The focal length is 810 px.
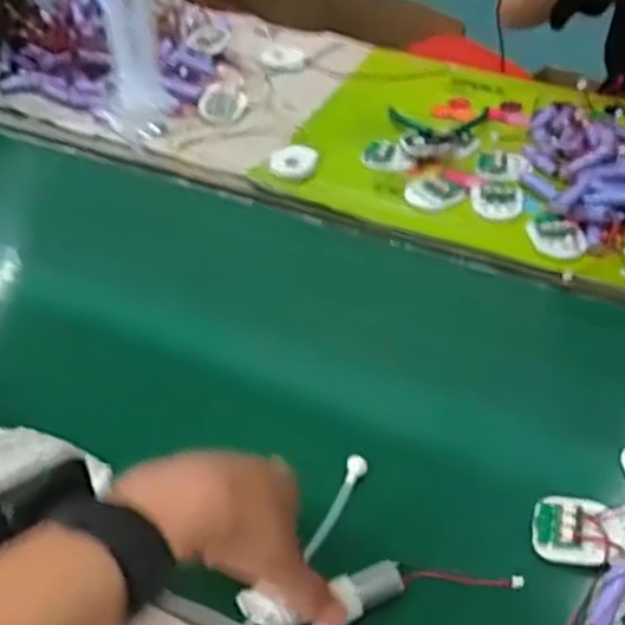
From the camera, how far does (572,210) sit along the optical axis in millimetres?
780

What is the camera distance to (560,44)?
200.5cm

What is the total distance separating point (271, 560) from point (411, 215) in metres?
0.47

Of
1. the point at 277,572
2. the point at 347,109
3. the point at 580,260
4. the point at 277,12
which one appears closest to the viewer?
the point at 277,572

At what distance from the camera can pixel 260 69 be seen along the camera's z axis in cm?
105.9

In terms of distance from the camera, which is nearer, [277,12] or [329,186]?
[329,186]

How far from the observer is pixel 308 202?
0.84 m

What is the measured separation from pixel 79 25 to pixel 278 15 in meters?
1.33

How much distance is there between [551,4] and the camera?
1136 millimetres

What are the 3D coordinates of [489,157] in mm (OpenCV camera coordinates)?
(192, -167, 881)

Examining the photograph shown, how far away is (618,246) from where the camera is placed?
0.75 meters

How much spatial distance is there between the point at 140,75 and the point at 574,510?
44.4cm

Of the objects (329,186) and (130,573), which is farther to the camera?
(329,186)

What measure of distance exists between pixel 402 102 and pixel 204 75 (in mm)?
249

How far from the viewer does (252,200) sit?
864 millimetres

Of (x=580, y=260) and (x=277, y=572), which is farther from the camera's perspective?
(x=580, y=260)

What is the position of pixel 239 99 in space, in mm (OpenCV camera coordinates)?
(-87, -254, 979)

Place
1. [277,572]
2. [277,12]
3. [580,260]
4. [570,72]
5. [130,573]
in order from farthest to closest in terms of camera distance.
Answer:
[277,12]
[570,72]
[580,260]
[277,572]
[130,573]

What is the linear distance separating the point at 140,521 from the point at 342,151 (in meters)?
0.62

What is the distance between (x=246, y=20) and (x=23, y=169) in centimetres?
41.3

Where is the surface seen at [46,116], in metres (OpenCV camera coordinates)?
(-0.319, -0.235, 0.984)

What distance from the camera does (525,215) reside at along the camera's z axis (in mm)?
802

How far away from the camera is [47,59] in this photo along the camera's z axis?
1.06 metres
